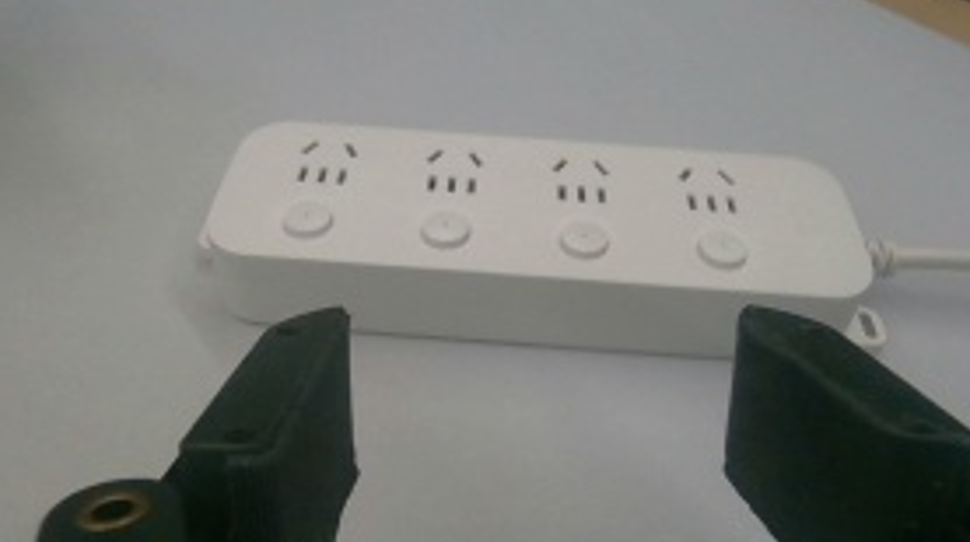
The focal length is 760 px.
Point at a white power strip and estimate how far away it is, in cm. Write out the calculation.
Position in the image: (470, 236)
Edge pixels: (209, 218), (869, 265)
Span in pixels = √((869 − 209)² + (265 − 218)²) = 662 px
Actual span ≈ 19.9 cm
Distance = focal length × actual span / span in pixels = 760 × 19.9 / 662 = 22.8 cm
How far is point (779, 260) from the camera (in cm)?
22.8
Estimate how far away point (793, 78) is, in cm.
35.4
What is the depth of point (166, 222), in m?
0.275
